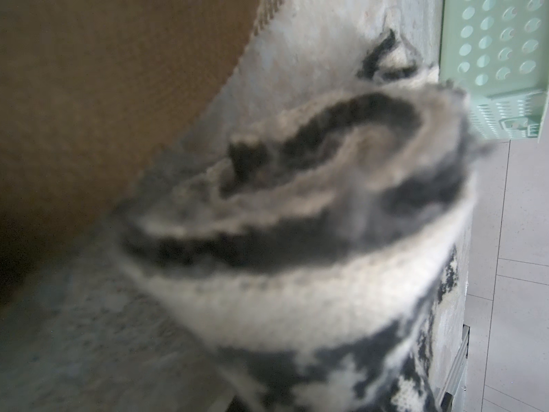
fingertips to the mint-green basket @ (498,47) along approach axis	17.4 centimeters
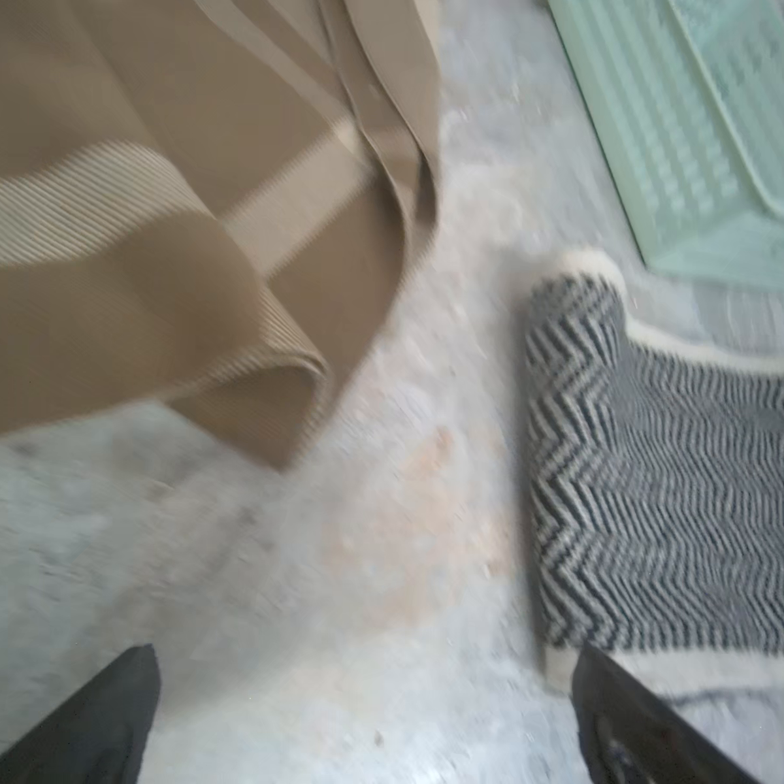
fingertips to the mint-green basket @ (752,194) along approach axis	24.9 centimeters
